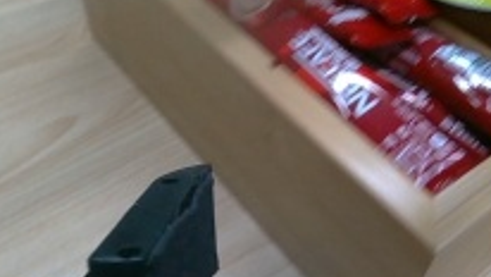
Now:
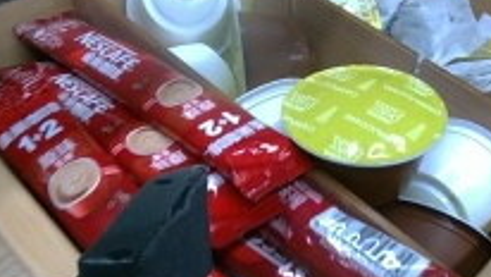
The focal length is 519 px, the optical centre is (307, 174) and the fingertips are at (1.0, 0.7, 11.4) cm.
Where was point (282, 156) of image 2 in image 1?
[415, 1]
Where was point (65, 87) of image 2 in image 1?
out of view
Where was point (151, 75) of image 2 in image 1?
out of view
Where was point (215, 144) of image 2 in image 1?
out of view
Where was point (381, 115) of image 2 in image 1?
out of view
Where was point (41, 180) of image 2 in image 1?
out of view
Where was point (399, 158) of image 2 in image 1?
out of view
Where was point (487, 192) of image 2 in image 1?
out of view
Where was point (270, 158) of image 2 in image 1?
[406, 0]
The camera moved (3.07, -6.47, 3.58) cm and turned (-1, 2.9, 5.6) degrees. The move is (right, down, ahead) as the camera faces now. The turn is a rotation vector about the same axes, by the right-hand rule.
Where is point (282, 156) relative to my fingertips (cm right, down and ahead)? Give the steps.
In image 1: (415, 1)
Lens distortion: small
With the camera's turn undone = (415, 1) rotated by (1, -2.9, -5.6) degrees = (371, -16)
Disparity in y = -16 - 156 = -172 px
Pixels from centre = -16 - 174 = -190 px
Depth = (focal length * move down - pixels from centre * move ahead) / disparity = (519 * (-6.47) - (-190) * 3.58) / (-172) = (-3357.93 - (-680.2)) / (-172) = -2677.73 / (-172) = 15.6 cm
Right of the camera = (x - centre x) * depth / focal length = (282 - 307) * 15.6 / 519 = -0.8 cm
Down from the camera = (y - centre y) * depth / focal length = (156 - 174) * 15.6 / 519 = -0.5 cm
Offset = (right, down, depth) - fingertips = (-0.8, -0.5, 15.6) - (1.0, 0.7, 11.4) = (-1.8, -1.2, 4.2) cm
Between the fingers? no
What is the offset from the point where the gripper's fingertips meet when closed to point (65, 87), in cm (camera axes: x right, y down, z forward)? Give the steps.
In image 1: out of view, so can't triangulate
Depth by eye: about 19.1 cm
Right of the camera = (x - centre x) * depth / focal length = (65 - 307) * 19.1 / 519 = -8.9 cm
Down from the camera = (y - centre y) * depth / focal length = (87 - 174) * 19.1 / 519 = -3.2 cm
Offset = (right, down, depth) - fingertips = (-8.9, -3.2, 19.1) - (1.0, 0.7, 11.4) = (-9.9, -3.9, 7.7) cm
Between the fingers? no
